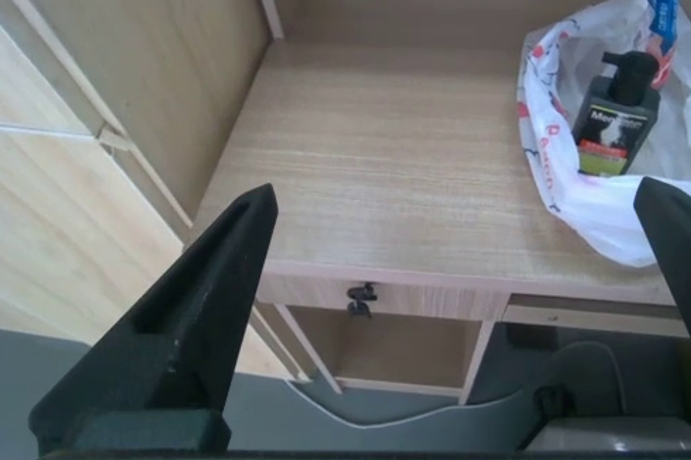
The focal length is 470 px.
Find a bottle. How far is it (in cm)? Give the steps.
Position in the image: (618, 109)
Endpoints: (584, 100), (650, 127)
Span in the image = √((650 − 584)² + (127 − 100)²) = 71 px
Real span ≈ 6.1 cm
Distance from the camera = focal length × real span ÷ span in the image = 470 × 6.1 ÷ 71 = 40.4 cm
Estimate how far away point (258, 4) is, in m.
0.572
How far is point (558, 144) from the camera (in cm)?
41.0
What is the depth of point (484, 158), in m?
0.497
